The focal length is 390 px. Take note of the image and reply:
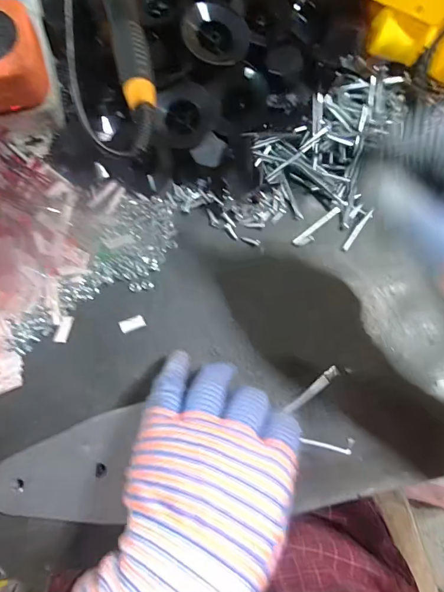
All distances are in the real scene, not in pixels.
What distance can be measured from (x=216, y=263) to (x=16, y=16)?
207 millimetres

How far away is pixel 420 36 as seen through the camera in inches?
11.08

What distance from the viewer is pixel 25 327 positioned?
0.889 ft

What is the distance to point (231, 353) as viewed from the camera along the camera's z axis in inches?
11.20

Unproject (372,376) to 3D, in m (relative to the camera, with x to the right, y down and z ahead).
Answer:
(0.111, 0.059, 0.290)

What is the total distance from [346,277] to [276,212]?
74 mm

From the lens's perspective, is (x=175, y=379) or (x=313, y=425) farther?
(x=313, y=425)

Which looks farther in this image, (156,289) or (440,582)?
(440,582)

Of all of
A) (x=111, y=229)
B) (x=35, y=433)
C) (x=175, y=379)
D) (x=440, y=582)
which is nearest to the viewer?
(x=175, y=379)

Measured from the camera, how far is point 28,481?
24.6 centimetres

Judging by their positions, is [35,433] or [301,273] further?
[301,273]

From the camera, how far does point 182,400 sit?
22.4cm

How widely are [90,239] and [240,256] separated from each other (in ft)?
0.36

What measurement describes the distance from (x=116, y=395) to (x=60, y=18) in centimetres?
29.4

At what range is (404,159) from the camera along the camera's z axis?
17.3 cm

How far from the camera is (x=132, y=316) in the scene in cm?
28.4

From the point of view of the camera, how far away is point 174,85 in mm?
290

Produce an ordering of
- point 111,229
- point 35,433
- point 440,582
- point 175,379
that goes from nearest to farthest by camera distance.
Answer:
1. point 175,379
2. point 35,433
3. point 111,229
4. point 440,582

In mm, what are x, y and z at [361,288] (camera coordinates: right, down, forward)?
(107, -6, 302)

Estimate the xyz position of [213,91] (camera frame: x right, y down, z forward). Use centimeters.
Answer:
(-0.6, -15.0, 28.9)

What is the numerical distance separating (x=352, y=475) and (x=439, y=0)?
0.33 metres

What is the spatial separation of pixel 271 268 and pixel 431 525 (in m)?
1.04

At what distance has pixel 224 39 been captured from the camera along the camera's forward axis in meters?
0.29
